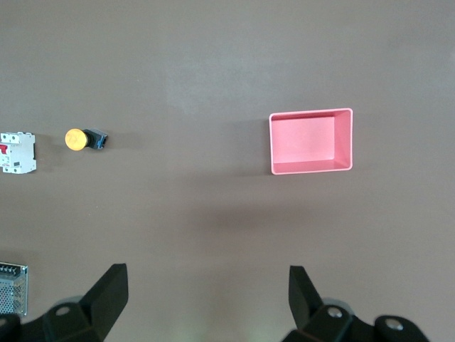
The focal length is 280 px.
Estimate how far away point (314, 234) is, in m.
0.585
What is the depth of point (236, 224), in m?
0.587
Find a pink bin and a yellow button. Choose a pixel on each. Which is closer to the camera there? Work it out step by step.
Pink bin: pixel (310, 140), depth ≈ 55.0 cm
Yellow button: pixel (76, 140), depth ≈ 48.7 cm
Comparison: 48.7 < 55.0
Closer: yellow button
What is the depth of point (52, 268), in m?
0.621
